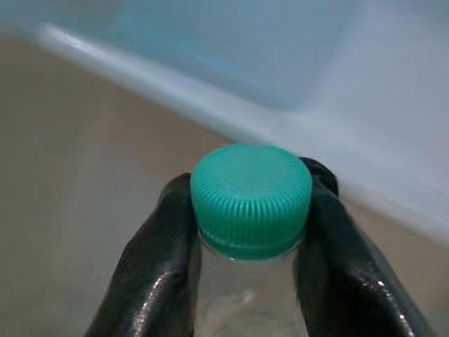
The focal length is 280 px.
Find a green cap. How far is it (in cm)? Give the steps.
Position in the image: (251, 189)
Endpoints: (192, 201), (309, 201)
Apparent size = 309 - 192 = 117 px
Physical size: about 2.8 cm
Distance = focal length * physical size / apparent size = 280 * 2.8 / 117 = 6.7 cm
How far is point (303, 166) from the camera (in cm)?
7.5
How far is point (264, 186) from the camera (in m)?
0.069
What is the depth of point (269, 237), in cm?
6.6
